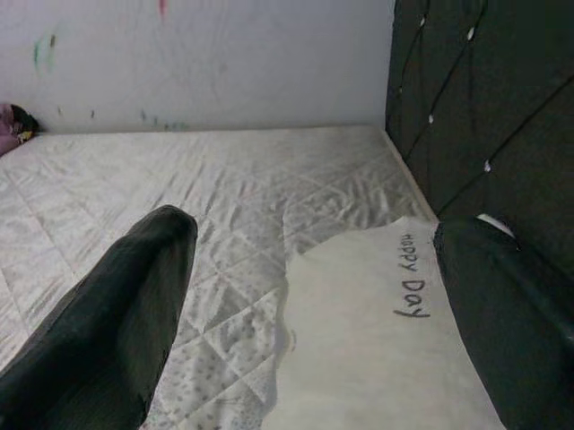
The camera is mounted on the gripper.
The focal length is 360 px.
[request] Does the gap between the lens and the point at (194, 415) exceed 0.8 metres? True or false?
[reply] false
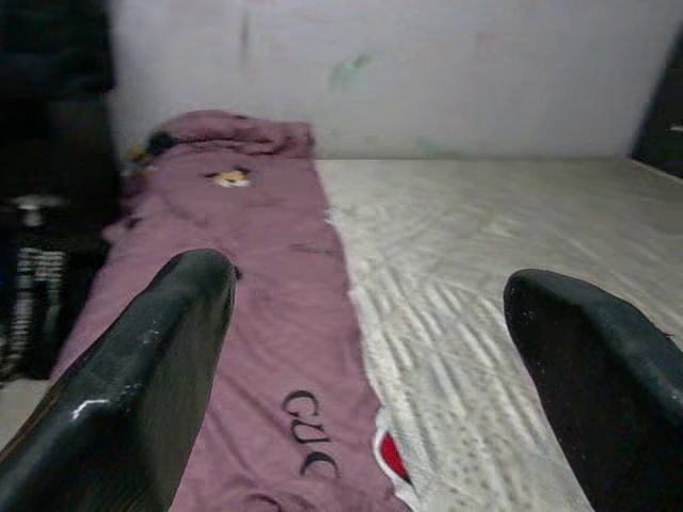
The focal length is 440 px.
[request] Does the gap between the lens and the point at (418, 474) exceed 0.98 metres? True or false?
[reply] false
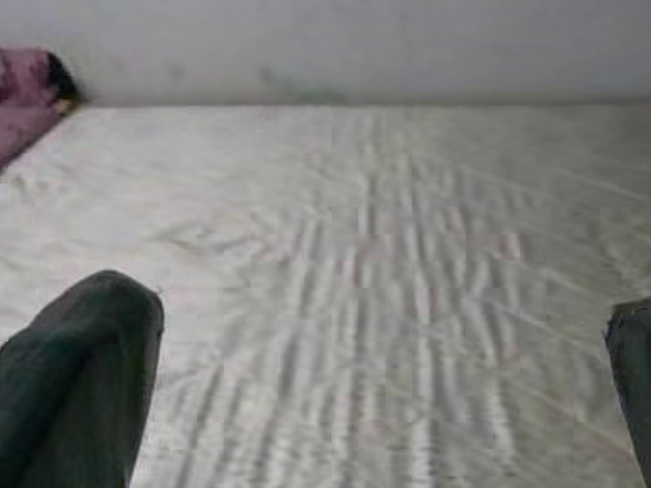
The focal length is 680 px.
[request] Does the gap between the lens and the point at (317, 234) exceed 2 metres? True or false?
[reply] false
